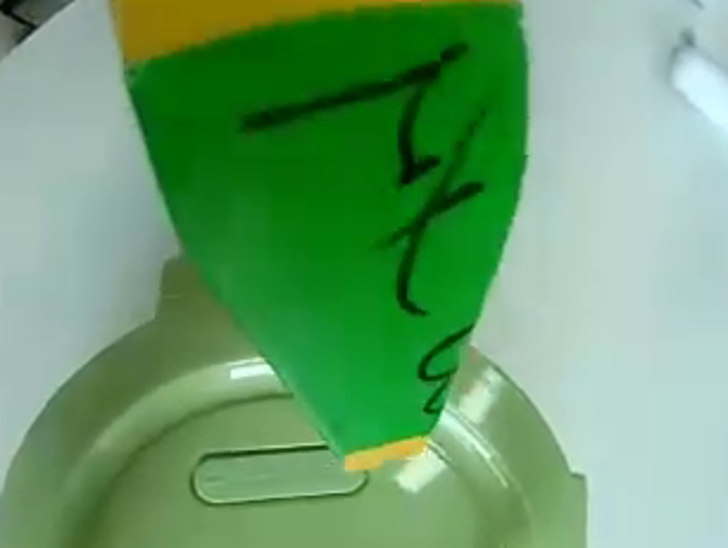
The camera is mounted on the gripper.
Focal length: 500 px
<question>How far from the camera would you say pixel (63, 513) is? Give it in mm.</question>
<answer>The depth is 98 millimeters.</answer>
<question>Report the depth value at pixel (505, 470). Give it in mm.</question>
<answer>119 millimeters.</answer>
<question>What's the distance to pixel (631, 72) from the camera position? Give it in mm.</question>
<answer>I'd estimate 274 millimeters.</answer>
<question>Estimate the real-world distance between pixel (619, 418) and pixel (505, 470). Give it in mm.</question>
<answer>Straight line: 120 millimeters.</answer>
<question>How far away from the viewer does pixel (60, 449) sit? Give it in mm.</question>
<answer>102 millimeters.</answer>
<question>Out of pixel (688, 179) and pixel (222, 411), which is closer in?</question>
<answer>Pixel (222, 411), by the look of it.</answer>
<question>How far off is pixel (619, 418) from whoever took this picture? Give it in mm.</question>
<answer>Maybe 205 millimeters.</answer>
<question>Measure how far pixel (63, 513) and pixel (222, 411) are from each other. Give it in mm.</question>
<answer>About 50 millimeters, straight-line.</answer>
